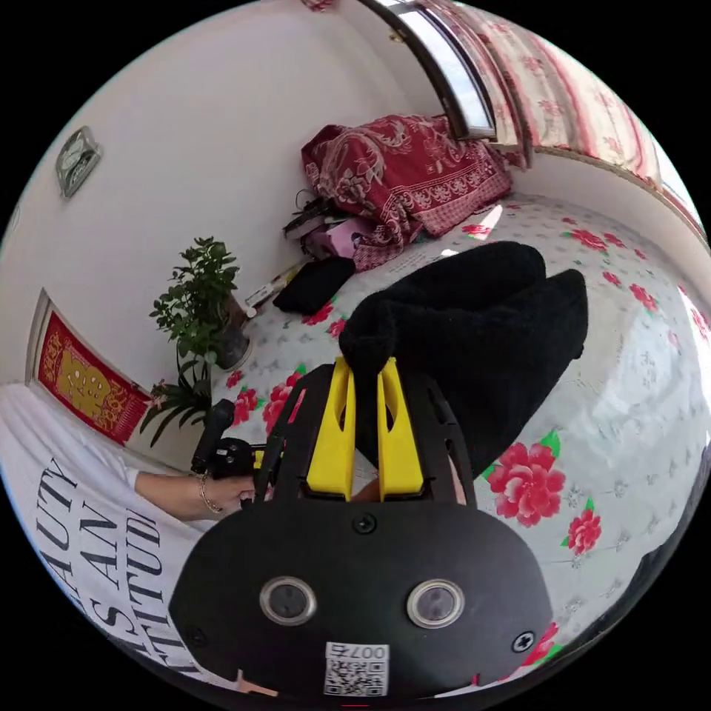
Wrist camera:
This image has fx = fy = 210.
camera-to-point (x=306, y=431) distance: 3.0 inches
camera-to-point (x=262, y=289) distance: 36.2 inches
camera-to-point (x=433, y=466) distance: 2.5 inches
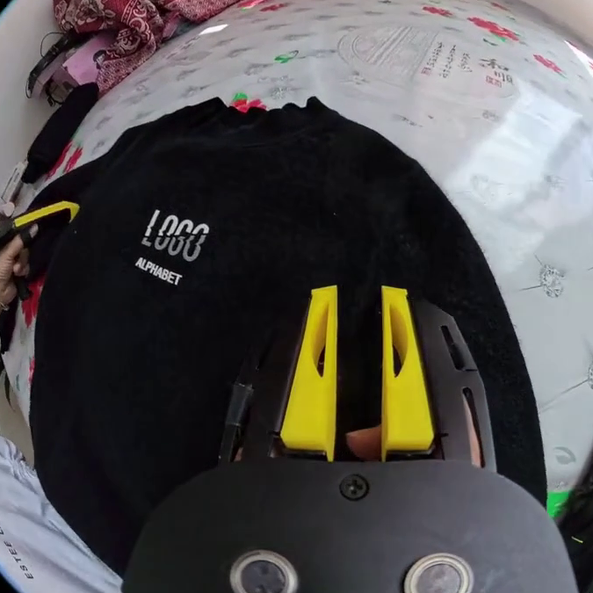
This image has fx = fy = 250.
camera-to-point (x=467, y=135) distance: 6.9 inches
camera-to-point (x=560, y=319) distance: 4.6 inches
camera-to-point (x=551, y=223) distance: 5.4 inches
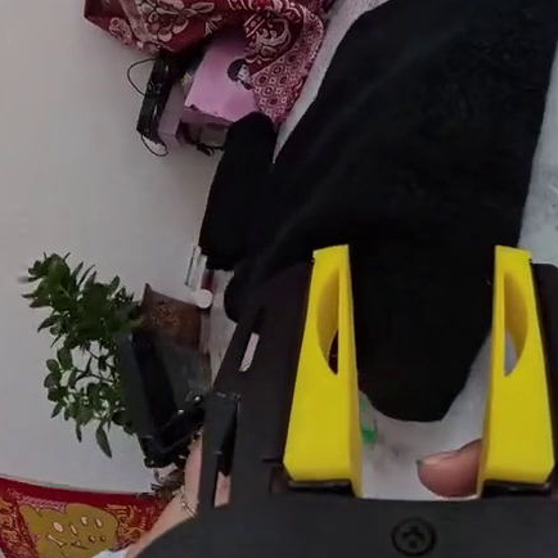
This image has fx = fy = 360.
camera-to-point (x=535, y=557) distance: 1.3 inches
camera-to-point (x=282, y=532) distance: 2.0 inches
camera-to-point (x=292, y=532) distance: 1.9 inches
